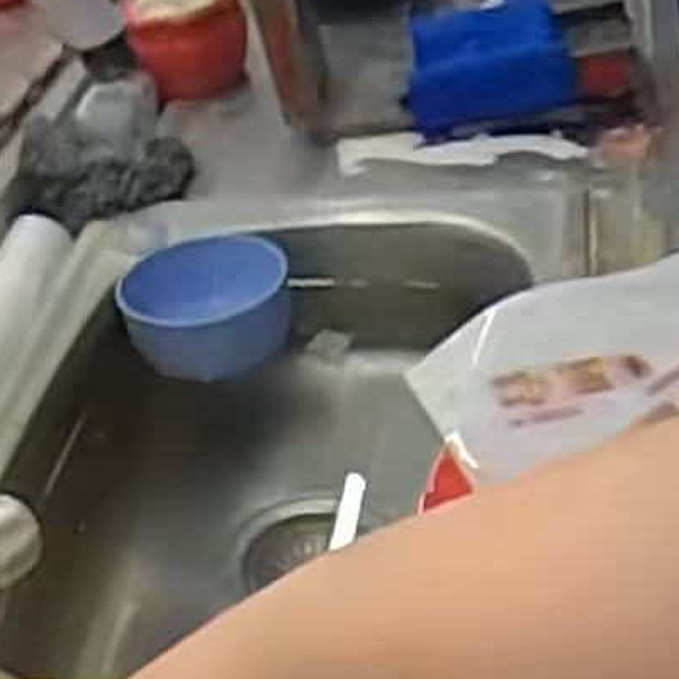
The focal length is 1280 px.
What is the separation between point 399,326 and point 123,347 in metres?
0.212

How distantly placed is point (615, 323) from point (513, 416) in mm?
128

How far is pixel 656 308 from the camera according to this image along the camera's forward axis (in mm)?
761

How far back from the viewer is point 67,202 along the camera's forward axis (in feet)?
3.040

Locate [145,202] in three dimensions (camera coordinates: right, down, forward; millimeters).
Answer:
(-137, -96, 949)

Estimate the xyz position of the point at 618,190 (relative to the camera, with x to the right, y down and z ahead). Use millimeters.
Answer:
(198, -104, 914)

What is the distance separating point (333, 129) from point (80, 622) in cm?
44.5

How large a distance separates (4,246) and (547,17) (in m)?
0.468

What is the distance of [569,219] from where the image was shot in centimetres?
89.1

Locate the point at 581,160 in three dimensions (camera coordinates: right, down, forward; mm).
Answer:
(178, -131, 955)

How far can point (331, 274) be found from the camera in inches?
37.43

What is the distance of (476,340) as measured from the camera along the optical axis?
745 millimetres

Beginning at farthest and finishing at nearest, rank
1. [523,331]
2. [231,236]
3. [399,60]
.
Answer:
[399,60], [231,236], [523,331]

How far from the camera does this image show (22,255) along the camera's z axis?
84.3cm

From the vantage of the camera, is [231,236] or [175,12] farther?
[175,12]

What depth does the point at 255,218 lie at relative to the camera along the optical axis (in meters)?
0.948

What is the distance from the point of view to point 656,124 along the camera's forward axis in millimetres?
1002

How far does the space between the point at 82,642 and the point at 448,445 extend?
0.967ft

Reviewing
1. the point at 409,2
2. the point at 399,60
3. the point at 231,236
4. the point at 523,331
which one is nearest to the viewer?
the point at 523,331

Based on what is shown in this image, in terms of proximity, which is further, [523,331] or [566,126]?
[566,126]

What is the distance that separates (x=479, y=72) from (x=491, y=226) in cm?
16.6

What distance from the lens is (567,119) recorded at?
3.242 feet

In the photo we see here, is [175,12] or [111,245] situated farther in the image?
[175,12]
